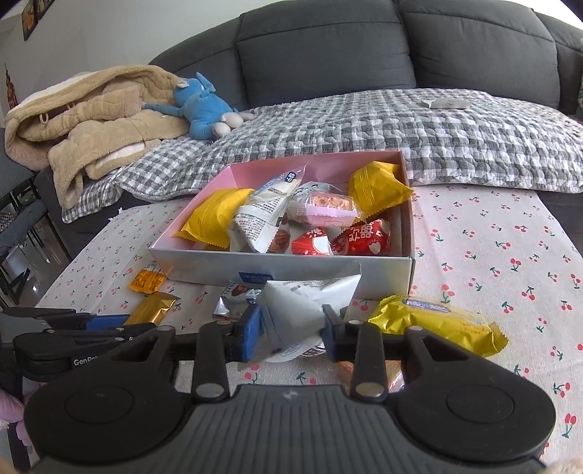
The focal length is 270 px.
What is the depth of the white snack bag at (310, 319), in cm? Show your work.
Actual size ≈ 3.3 cm
Endpoints: (308, 281), (312, 347)
Size in the image = √((312 − 308)² + (347 − 281)²) = 66 px
Depth = focal length × actual size ÷ size in the image = 270 × 3.3 ÷ 66 = 13.5 cm
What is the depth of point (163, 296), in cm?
25.8
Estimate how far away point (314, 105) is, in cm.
65.7
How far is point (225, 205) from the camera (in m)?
0.293
